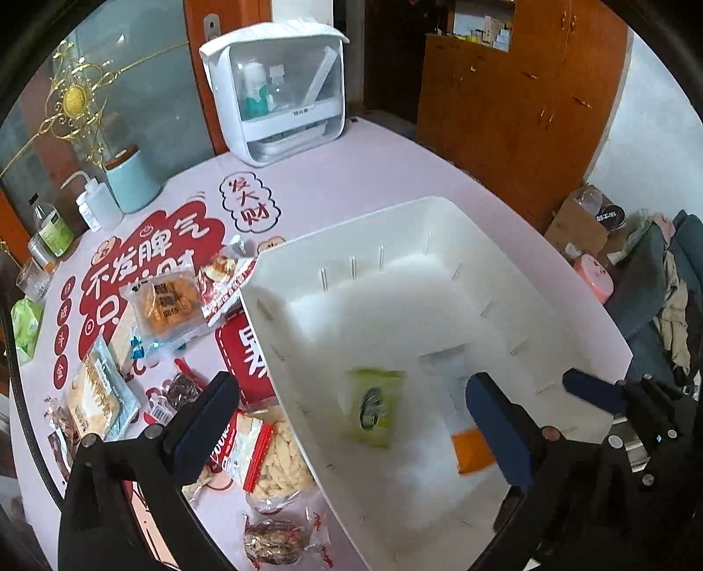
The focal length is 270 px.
How far back from the lens is the white lidded box seen at (277,88)?

~39.7 centimeters

How far back from the lens is the white bin seen at (483,293)?

~29.2 centimeters

How far back from the lens is the green snack packet seen at (374,406)?

~24.8 centimeters

How far back from the lens is the surface at (480,370)?

~26.7 centimeters

How far back from the lens is the surface at (447,229)?

~31.0 centimeters

